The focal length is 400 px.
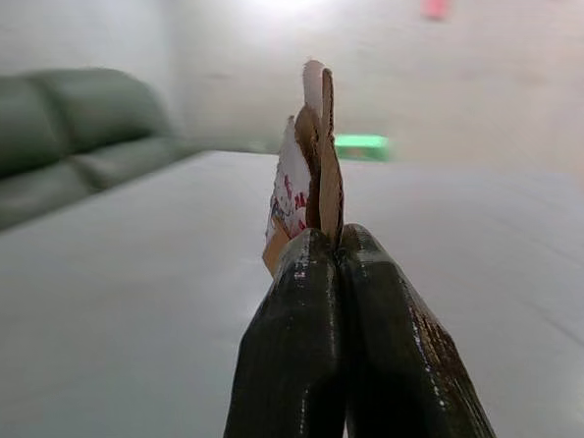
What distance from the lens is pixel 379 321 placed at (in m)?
0.063

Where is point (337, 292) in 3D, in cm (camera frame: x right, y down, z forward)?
(0.8, 1.3, 7.1)

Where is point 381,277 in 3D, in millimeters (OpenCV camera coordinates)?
(16, 10, 70)

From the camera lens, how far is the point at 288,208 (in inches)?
5.82

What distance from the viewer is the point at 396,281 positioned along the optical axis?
70 millimetres

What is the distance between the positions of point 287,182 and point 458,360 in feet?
0.315

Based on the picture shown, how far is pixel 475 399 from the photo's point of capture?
0.201ft

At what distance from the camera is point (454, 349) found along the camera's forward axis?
0.065 metres

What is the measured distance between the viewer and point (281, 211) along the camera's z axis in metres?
0.156

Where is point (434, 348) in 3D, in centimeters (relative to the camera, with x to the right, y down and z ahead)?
(2.2, 2.0, 6.2)

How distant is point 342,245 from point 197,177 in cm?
78.7

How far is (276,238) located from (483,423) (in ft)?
0.368

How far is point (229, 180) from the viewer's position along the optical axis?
32.37 inches

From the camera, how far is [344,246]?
0.087 meters

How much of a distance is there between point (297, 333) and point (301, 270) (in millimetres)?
15

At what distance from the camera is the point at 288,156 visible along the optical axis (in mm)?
145
